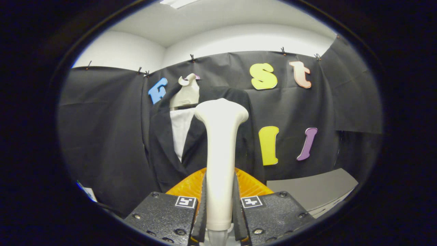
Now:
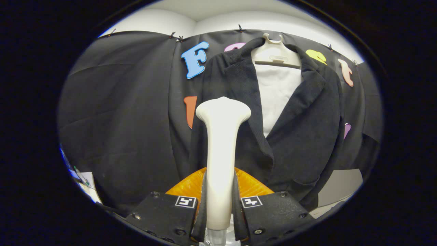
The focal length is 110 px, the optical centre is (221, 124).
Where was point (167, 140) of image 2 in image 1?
[147, 167]
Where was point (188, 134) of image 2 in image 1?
[160, 159]
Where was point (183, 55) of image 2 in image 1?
[149, 92]
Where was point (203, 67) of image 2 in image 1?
hidden
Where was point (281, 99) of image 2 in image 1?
[184, 135]
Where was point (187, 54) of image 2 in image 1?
[152, 91]
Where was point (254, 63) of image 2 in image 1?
[172, 109]
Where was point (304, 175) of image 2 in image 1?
hidden
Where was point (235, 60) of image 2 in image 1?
[159, 111]
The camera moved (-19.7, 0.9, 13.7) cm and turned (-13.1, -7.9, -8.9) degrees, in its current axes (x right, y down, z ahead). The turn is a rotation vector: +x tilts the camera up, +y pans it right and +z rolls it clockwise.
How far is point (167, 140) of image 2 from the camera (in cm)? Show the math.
Match in image 1: (147, 167)
Lens distortion: too large to triangulate
Depth by eye ≈ 85.7 cm
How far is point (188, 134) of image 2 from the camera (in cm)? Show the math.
Match in image 1: (160, 159)
Lens distortion: too large to triangulate
Depth by eye ≈ 81.0 cm
